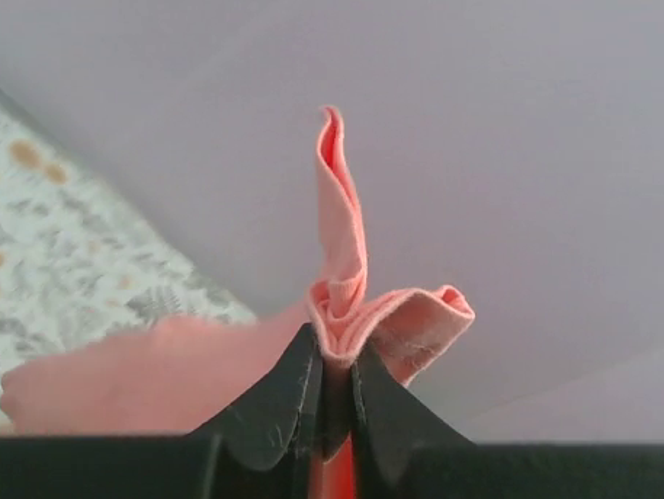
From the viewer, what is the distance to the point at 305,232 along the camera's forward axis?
0.857 m

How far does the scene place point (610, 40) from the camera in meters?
0.654

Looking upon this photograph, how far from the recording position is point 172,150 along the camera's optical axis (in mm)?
774

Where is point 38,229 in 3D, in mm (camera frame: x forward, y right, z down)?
(669, -344, -24)

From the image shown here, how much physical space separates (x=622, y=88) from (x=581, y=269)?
298mm

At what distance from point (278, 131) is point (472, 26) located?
0.269 meters

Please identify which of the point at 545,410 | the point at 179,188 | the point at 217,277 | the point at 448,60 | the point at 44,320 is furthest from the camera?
the point at 545,410

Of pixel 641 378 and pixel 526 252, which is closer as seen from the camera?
pixel 526 252

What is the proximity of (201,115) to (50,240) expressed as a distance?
0.788 ft

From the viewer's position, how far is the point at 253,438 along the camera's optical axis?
0.077 metres

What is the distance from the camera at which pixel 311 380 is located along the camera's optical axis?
10.8 centimetres

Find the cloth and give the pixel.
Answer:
(347,298)

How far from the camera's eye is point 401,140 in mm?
750

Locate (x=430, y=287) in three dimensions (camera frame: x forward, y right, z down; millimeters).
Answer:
(920, 160, 61)

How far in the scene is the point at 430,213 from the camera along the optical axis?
2.704ft

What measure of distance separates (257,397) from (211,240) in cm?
79.8

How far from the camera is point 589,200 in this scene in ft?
2.609

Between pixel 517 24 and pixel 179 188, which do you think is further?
pixel 179 188
